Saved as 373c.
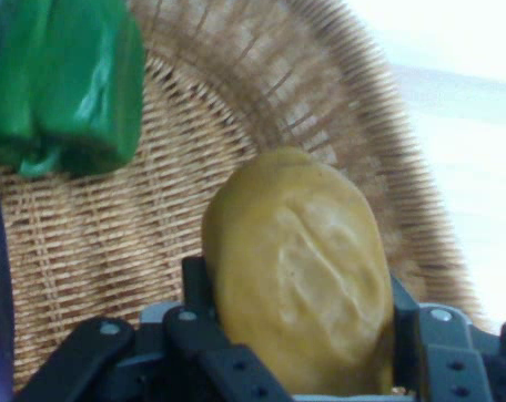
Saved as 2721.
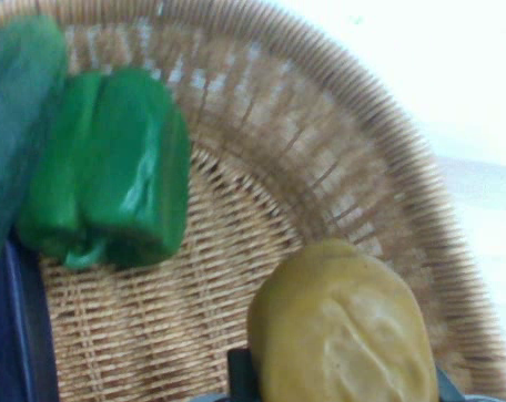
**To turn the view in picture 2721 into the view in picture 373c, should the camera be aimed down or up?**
Down

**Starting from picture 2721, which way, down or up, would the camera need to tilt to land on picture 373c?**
Down

